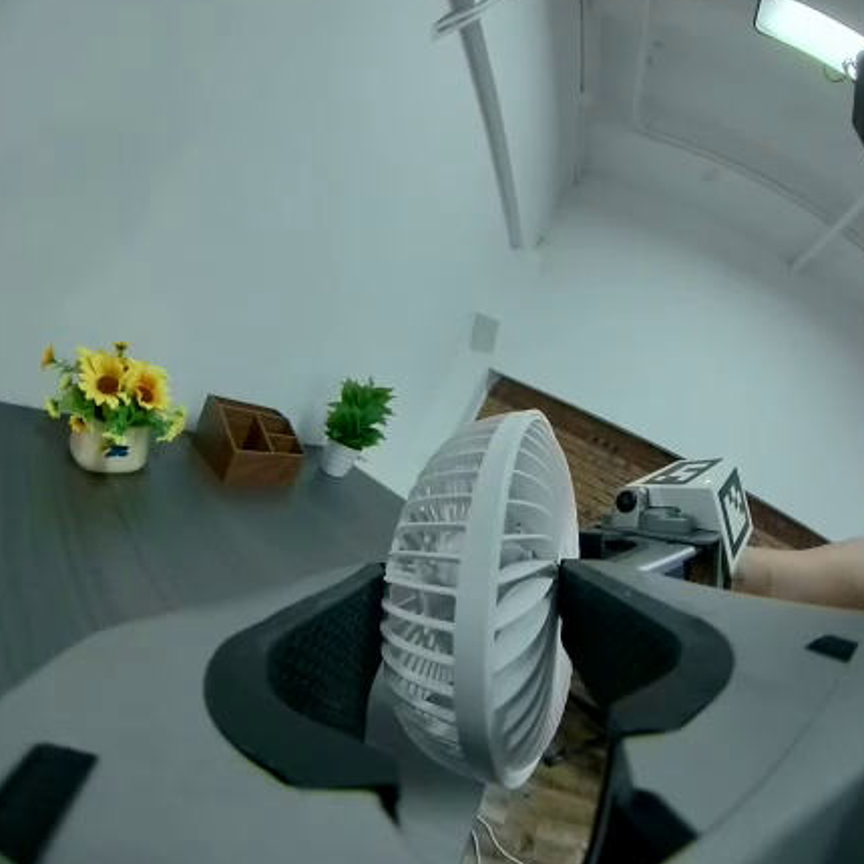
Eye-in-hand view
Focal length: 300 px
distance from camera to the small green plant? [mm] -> 780 mm.
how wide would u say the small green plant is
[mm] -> 149 mm.
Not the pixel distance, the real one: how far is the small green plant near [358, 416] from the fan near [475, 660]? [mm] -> 783 mm.
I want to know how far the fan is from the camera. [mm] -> 55 mm.
